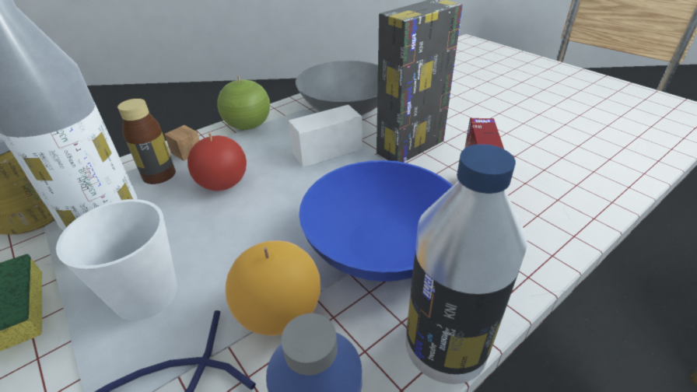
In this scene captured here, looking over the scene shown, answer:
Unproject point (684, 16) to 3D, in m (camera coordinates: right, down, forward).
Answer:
(1.126, -0.600, 1.383)

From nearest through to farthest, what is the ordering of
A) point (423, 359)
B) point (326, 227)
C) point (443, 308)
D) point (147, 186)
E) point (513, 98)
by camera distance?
point (443, 308)
point (423, 359)
point (326, 227)
point (147, 186)
point (513, 98)

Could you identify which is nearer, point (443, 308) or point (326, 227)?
point (443, 308)

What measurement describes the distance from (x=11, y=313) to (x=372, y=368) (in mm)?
307

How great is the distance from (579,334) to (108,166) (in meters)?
1.441

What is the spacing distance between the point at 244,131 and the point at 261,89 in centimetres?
7.0

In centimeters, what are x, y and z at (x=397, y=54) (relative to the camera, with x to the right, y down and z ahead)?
(5.5, -15.8, 46.3)

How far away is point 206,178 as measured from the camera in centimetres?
48.1

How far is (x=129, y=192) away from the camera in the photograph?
0.424m

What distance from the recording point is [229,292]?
0.328 m

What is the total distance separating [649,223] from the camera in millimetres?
1723

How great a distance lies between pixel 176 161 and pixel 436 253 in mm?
442

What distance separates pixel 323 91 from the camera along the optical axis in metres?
0.707

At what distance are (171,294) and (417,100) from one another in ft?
1.149

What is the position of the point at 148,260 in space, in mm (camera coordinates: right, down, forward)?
(-162, 53, 335)

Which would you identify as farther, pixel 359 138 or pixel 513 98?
pixel 513 98

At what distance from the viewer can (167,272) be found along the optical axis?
1.206ft

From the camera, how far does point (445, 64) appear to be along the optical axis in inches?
20.16

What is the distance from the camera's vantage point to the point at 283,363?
0.232 metres

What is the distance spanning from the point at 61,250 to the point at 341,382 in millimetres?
251

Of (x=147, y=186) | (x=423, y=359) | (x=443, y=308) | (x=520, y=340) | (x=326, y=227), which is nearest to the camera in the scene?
(x=443, y=308)

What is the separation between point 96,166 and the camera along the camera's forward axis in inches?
14.89
